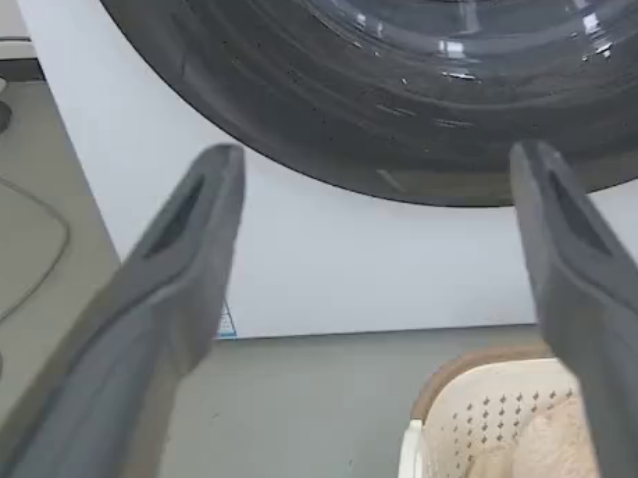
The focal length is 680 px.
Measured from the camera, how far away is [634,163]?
0.454 metres

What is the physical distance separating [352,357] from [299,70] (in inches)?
13.74

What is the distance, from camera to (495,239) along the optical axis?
1.903ft

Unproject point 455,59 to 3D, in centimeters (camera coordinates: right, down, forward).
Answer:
(9.5, -12.7, 46.5)

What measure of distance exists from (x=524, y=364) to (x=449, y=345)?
0.176 meters

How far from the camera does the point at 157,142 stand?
1.709ft

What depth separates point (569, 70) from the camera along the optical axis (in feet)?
1.439

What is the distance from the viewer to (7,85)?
44.75 inches

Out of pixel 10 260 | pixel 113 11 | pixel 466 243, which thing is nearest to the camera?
pixel 113 11

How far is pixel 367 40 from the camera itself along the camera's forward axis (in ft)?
1.497

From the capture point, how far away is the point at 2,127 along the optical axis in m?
1.058

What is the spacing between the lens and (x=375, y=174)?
485 millimetres

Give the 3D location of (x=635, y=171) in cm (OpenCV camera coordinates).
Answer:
(22.2, -4.5, 45.9)

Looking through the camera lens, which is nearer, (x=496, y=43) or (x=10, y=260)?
(x=496, y=43)

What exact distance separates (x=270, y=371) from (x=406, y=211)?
243 mm

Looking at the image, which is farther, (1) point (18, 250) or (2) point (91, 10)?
(1) point (18, 250)

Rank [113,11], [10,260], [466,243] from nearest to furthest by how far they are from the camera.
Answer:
1. [113,11]
2. [466,243]
3. [10,260]

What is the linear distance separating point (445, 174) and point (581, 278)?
0.417m

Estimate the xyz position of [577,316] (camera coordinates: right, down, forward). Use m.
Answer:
(0.028, 0.008, 0.073)

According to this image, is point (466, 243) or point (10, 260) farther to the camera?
point (10, 260)

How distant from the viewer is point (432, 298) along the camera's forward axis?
0.645 meters

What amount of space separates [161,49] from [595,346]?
1.298ft

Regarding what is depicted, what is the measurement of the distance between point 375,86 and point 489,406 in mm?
258
